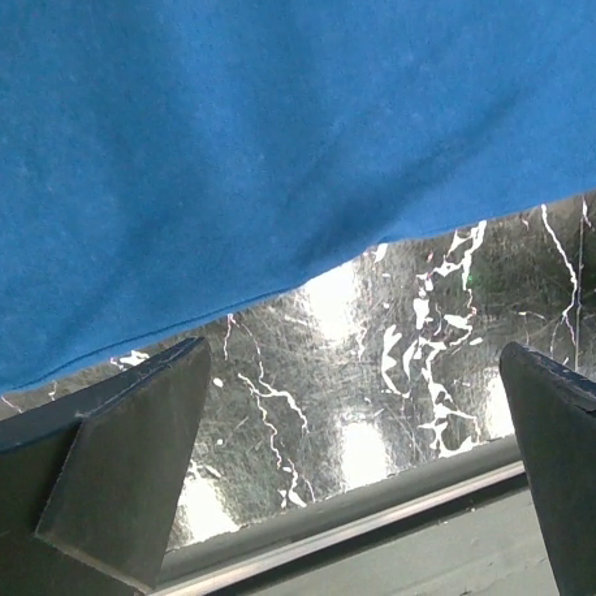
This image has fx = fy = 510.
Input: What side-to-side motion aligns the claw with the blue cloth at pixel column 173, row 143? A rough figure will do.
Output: I'd say 6 cm to the left.
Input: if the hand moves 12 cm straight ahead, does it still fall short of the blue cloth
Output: No.
